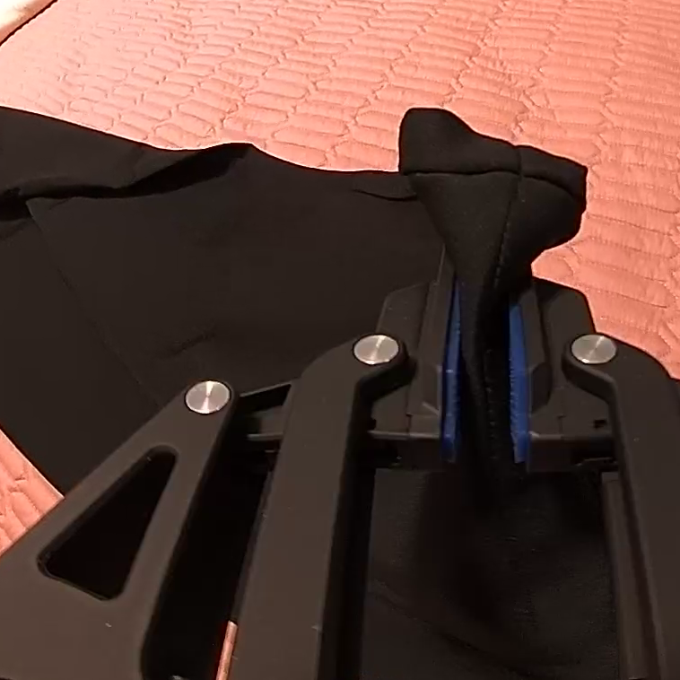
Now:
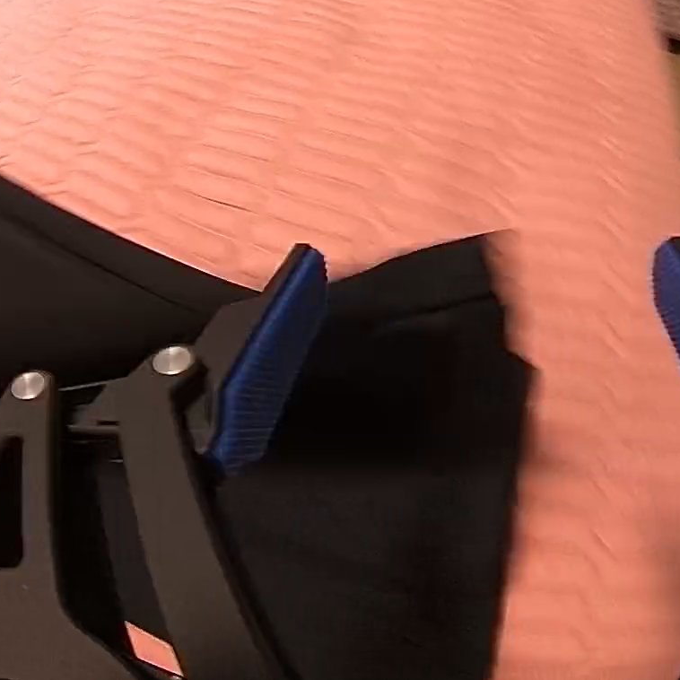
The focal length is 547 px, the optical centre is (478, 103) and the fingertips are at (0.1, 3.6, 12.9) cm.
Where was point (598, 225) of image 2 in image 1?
out of view
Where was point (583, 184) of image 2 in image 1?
out of view
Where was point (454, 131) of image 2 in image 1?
[621, 211]
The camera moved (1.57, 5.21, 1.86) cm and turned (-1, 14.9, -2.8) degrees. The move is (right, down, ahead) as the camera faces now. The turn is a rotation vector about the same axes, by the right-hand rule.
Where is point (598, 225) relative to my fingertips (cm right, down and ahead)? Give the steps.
Match in image 1: out of view, so can't triangulate
Depth: about 32.1 cm
Right of the camera: about 7.3 cm
Down from the camera: about 7.4 cm
Offset = (right, down, depth) - fingertips = (7.3, 7.4, 32.1) - (0.1, 3.6, 12.9) = (7.2, 3.8, 19.2) cm
Would closing now pinch that exact spot? no
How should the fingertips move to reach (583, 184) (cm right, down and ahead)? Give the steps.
Match in image 1: out of view, so can't triangulate
Depth: about 34.5 cm
Right of the camera: about 6.8 cm
Down from the camera: about 5.2 cm
Offset = (right, down, depth) - fingertips = (6.8, 5.2, 34.5) - (0.1, 3.6, 12.9) = (6.7, 1.6, 21.6) cm
Would closing now pinch that exact spot? no
